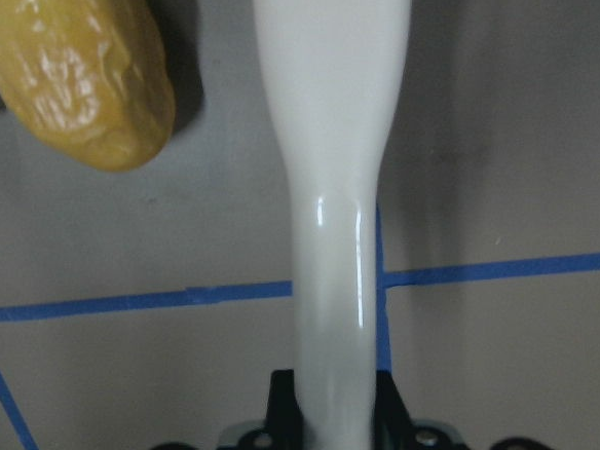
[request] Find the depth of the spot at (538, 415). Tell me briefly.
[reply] The range from the camera to the spot at (538, 415) is 11.0 inches.
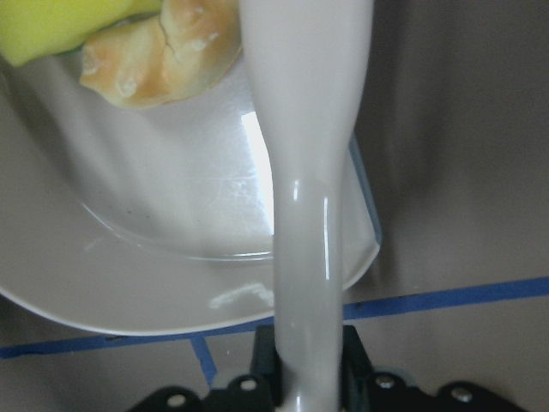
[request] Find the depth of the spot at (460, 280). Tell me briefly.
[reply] The range from the camera to the spot at (460, 280) is 7.5 inches.
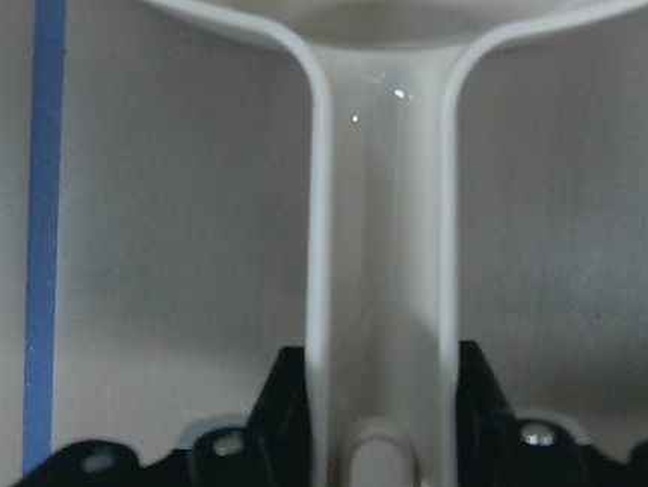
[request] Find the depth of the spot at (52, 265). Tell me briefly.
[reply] The range from the camera to the spot at (52, 265) is 8.7 inches.
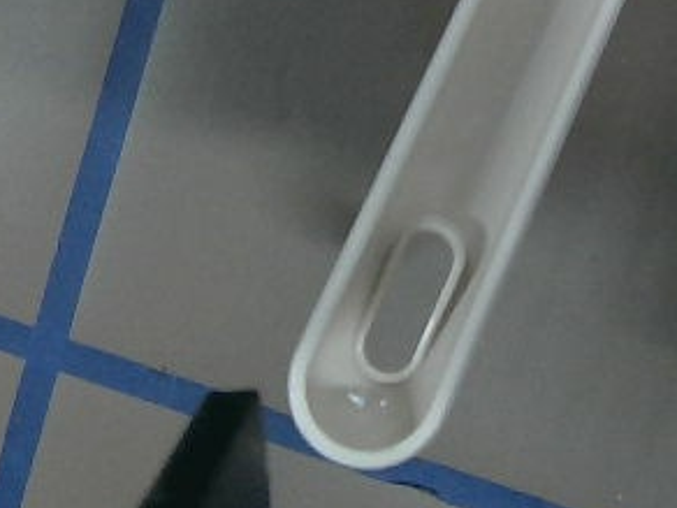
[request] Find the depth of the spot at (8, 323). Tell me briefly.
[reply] The range from the camera to the spot at (8, 323) is 12.1 inches.
